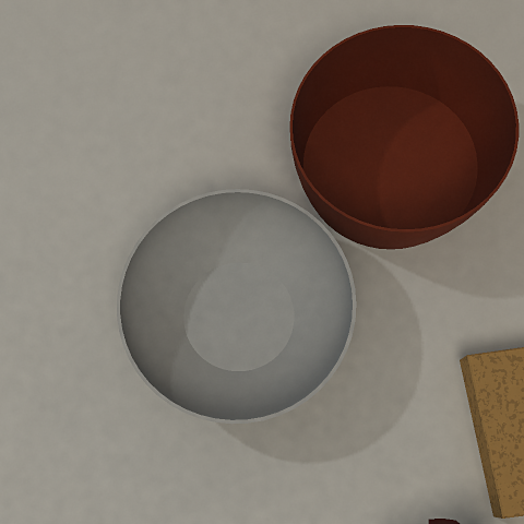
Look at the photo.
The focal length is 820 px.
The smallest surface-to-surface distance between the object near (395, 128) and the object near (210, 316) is 0.5 centimeters.
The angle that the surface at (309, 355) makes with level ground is 42°.
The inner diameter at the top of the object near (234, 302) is 11.4 centimeters.
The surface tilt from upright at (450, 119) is 89°.
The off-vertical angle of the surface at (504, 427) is 90°.
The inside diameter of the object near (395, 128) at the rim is 10.6 centimeters.
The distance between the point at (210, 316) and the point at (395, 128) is 14.6 centimeters.
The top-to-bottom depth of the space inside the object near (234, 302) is 3.6 centimeters.
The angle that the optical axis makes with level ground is 75°.
